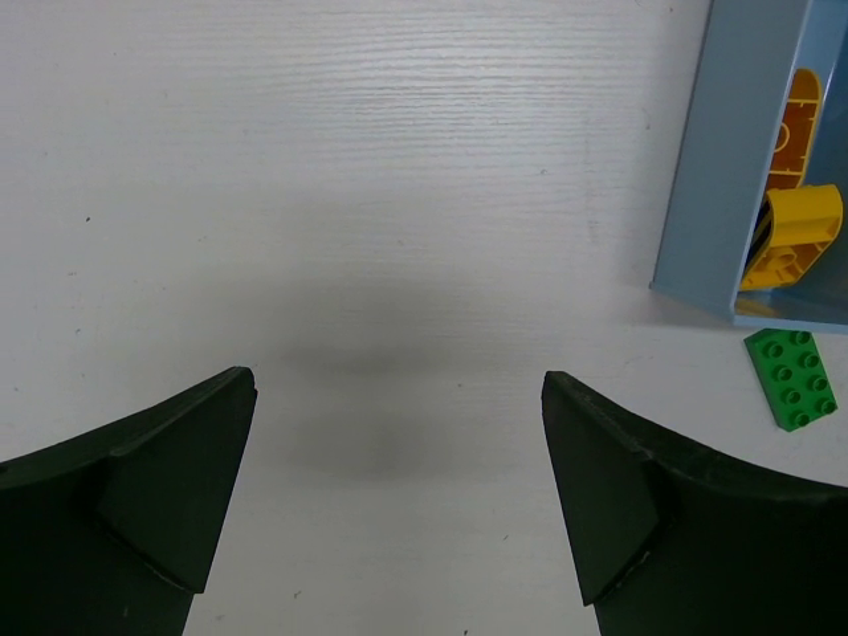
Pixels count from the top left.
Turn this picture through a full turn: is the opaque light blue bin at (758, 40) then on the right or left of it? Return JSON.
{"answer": "right"}
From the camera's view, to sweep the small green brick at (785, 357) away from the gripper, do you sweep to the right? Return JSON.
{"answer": "yes"}
